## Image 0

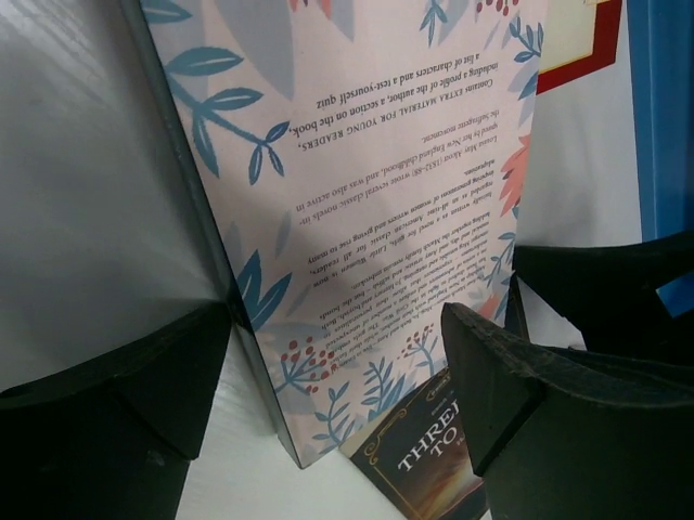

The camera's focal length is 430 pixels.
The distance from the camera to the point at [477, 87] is 0.14 meters.
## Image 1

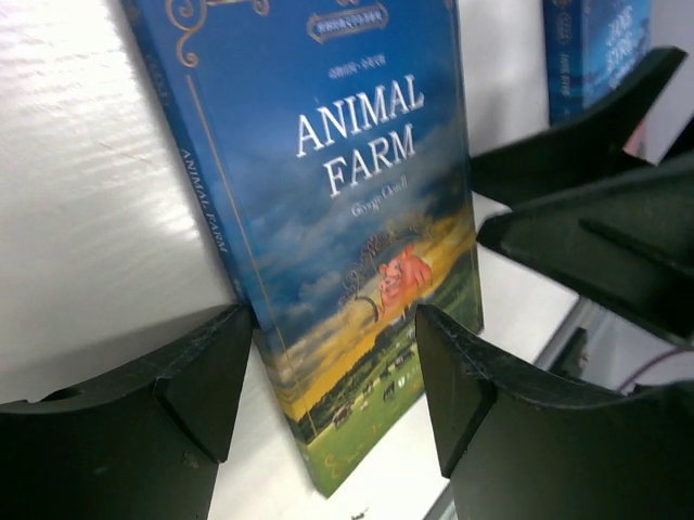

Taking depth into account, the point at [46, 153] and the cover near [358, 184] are 0.10 meters apart.
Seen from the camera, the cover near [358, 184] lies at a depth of 0.17 meters.
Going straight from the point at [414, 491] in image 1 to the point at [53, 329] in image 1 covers 0.24 meters.
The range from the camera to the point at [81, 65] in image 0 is 0.10 meters.
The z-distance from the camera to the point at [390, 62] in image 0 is 0.12 meters.
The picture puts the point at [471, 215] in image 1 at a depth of 0.24 meters.
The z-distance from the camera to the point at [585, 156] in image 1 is 0.22 meters.
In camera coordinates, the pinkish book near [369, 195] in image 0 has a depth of 0.13 meters.
